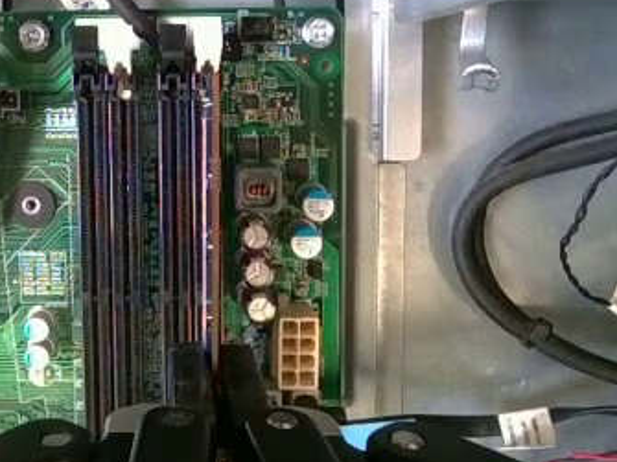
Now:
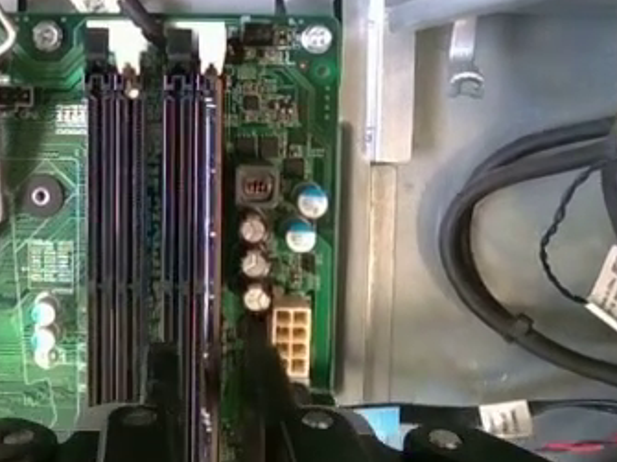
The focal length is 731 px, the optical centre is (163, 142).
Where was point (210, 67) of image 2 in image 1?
[207, 64]
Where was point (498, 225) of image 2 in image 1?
[513, 224]
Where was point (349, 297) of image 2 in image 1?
[358, 303]
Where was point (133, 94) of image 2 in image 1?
[126, 95]
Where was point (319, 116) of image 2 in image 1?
[323, 114]
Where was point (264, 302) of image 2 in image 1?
[269, 312]
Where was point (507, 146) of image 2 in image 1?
[522, 140]
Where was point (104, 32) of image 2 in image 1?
[93, 30]
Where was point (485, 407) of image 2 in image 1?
[504, 416]
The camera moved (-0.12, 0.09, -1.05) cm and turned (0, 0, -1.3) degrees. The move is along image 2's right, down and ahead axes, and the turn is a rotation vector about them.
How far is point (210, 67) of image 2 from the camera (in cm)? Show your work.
Same point in image 1: (207, 64)
Lens distortion: small
With the camera's turn undone = (207, 64) rotated by (0, 0, 1.3) degrees = (209, 65)
Shift in y = 65 − 67 = -2 px, too small to triangulate
Estimated depth ≈ 18.2 cm
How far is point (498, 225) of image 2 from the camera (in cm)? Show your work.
Same point in image 1: (513, 224)
Lens distortion: small
With the camera's turn undone = (513, 224) rotated by (0, 0, 1.3) degrees = (511, 232)
Shift in x = 511 − 498 = 13 px
Pixels from centre = 511 − 163 = 348 px
Depth = (focal length × move right − pixels from centre × move ahead) ÷ shift = (731 × (-0.12) − 348 × (-1.05)) ÷ 13 = (-87.72 − (-365.4)) ÷ 13 = 277.68 ÷ 13 = 21.4 cm
